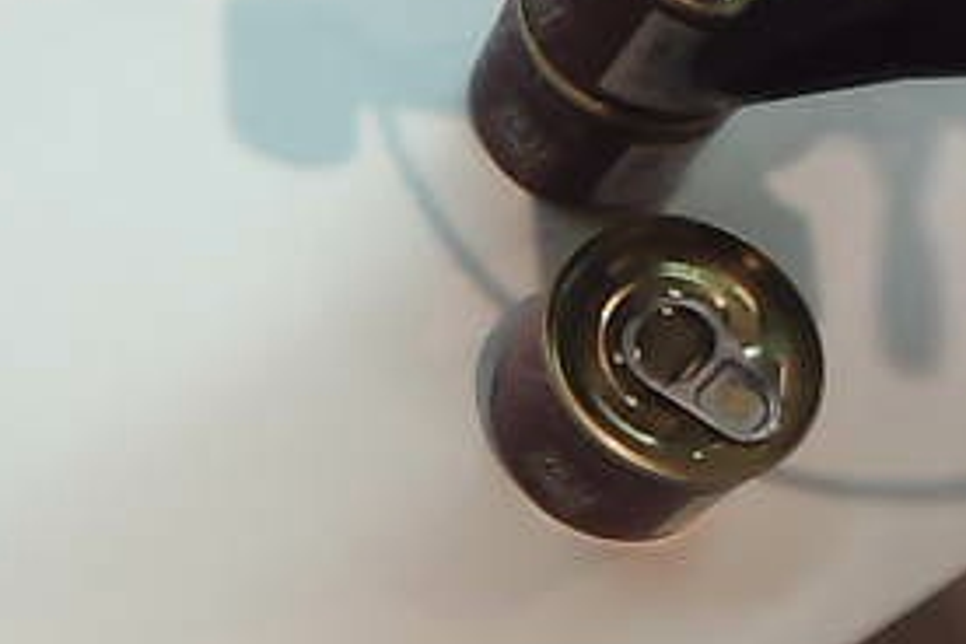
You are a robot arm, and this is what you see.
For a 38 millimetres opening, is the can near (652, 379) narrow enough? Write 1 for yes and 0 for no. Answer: 0
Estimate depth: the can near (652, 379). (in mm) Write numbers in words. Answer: Two hundred eighty-eight millimetres
